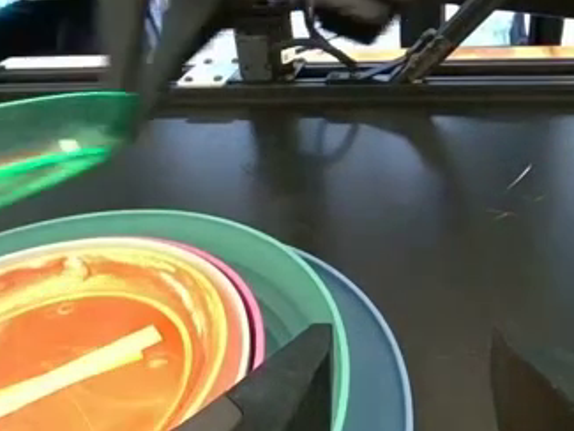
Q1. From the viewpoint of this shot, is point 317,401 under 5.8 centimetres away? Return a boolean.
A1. false

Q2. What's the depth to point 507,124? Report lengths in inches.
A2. 18.4 inches

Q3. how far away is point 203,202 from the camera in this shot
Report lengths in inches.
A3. 16.3 inches

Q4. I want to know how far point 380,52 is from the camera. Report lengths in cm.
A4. 59.4 centimetres

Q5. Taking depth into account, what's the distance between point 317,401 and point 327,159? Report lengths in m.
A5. 0.373 metres

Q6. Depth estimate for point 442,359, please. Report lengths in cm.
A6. 25.9 centimetres

